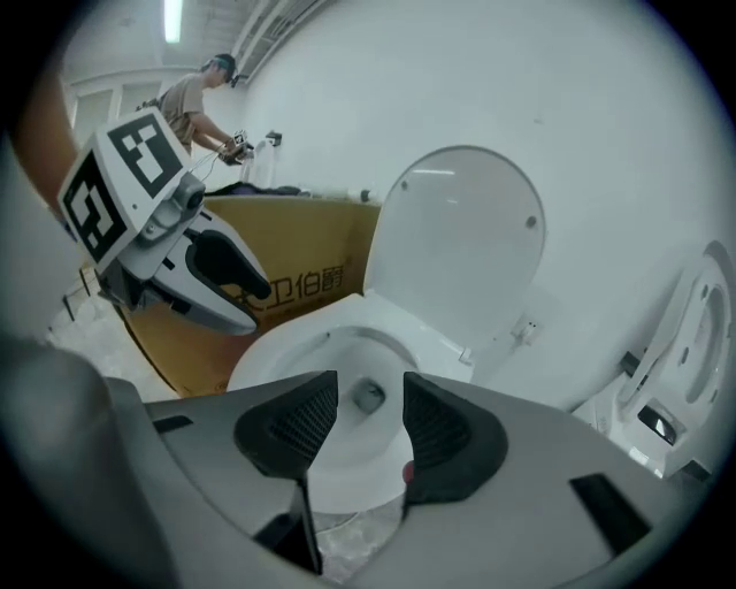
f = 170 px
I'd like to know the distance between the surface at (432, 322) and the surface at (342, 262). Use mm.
Approx. 321 mm.
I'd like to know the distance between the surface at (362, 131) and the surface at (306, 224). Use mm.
Approx. 628 mm.
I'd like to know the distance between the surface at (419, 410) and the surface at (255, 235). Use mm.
Approx. 390 mm.
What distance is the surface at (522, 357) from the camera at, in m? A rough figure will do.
Approx. 0.46 m.
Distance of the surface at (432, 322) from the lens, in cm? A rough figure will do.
Approx. 39 cm.
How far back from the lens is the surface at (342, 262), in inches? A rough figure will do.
Approx. 21 in.
